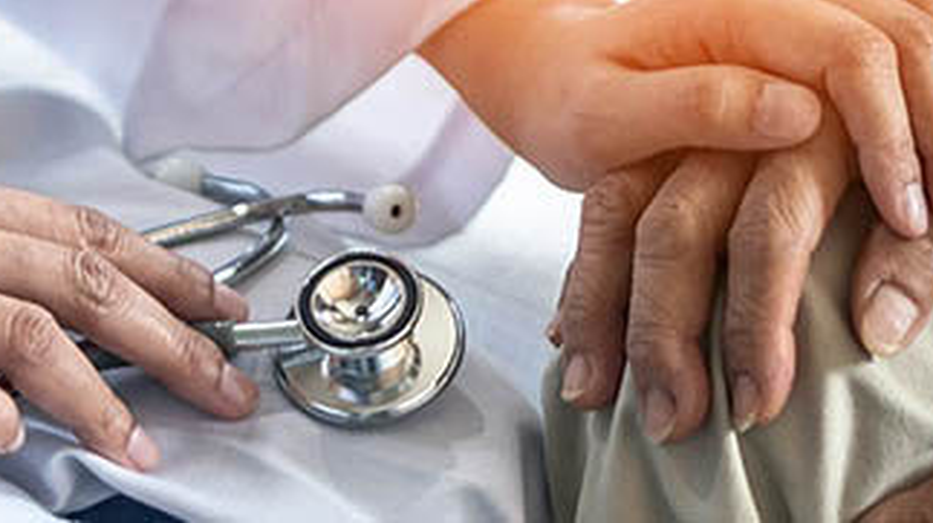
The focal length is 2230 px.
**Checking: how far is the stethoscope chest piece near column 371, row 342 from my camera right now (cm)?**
51.2 centimetres.

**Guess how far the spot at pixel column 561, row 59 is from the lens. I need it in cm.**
58.2 centimetres.

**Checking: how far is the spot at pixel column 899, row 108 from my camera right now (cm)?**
51.1 centimetres.

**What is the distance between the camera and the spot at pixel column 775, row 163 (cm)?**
51.1 centimetres.

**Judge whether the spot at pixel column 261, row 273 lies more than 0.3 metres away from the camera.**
Yes.

